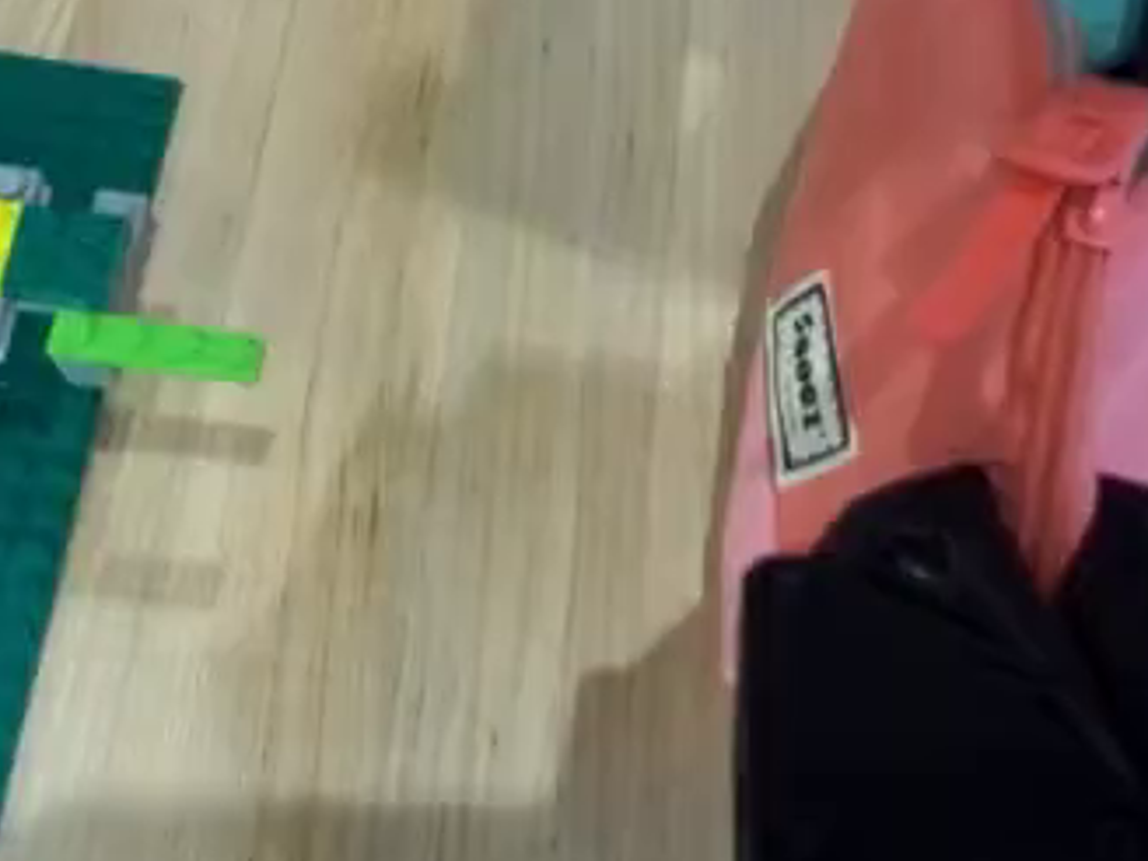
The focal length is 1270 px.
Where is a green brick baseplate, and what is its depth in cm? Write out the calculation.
Pixel: (99, 341)
Endpoints: (50, 336), (262, 358)
Size in pixels = sqrt((262 - 50)**2 + (358 - 336)**2) = 213 px
True size ~ 3.2 cm
Depth = focal length * true size / size in pixels = 1270 * 3.2 / 213 = 19.1 cm
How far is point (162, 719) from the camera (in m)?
0.234
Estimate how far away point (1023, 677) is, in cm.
11.6
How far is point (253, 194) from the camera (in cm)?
27.5
